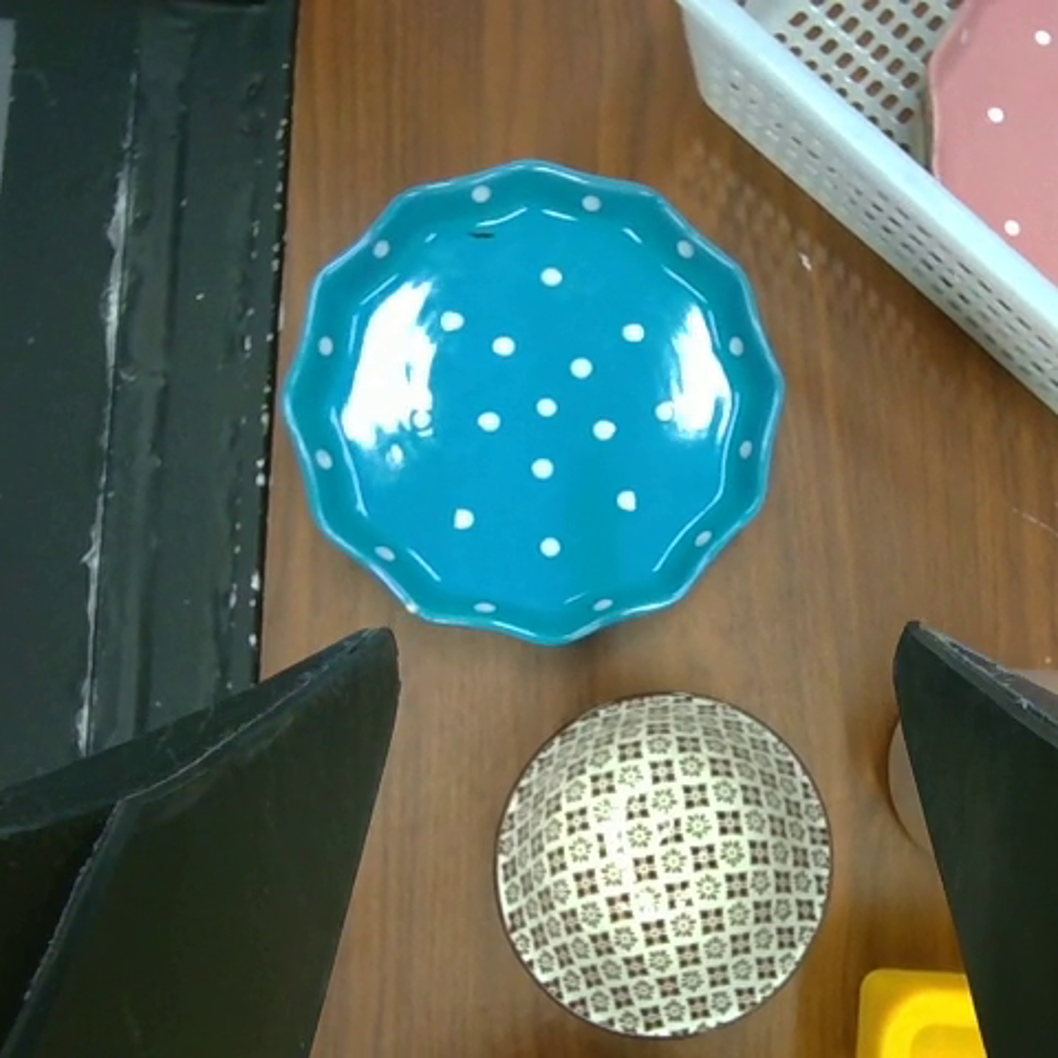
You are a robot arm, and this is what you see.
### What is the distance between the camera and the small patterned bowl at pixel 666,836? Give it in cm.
Somewhere near 30 cm.

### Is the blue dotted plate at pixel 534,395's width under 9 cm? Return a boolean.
false

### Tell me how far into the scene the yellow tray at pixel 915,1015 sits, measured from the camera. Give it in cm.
Roughly 30 cm from the viewpoint.

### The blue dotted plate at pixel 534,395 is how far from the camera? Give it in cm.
Maybe 36 cm.

